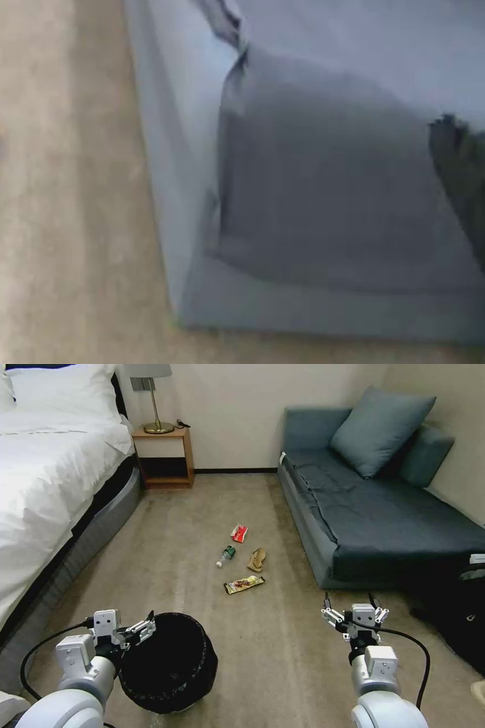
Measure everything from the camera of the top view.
Operator: What's the camera depth reading for the surface at (113, 51)?
(a) 239.4 cm (b) 113.3 cm
Robot: b
Operator: Next: the surface at (248, 203) or the surface at (328, 11), which is closer to the camera?
(a) the surface at (328, 11) (b) the surface at (248, 203)
Robot: b
Operator: Could you estimate how far the surface at (288, 98) is from the camera?
(a) 25.2 cm (b) 52.8 cm
Robot: b
Operator: Find the depth of the surface at (205, 323).
(a) 70.8 cm (b) 124.9 cm (c) 40.1 cm
Robot: a
Operator: The surface at (112, 18) or the surface at (248, 180), farther from camera?
(a) the surface at (112, 18) (b) the surface at (248, 180)
Robot: a
Operator: How far is the surface at (248, 203) from the surface at (113, 51)?
(a) 137.3 cm (b) 68.3 cm (c) 555.7 cm (d) 276.3 cm
Robot: b
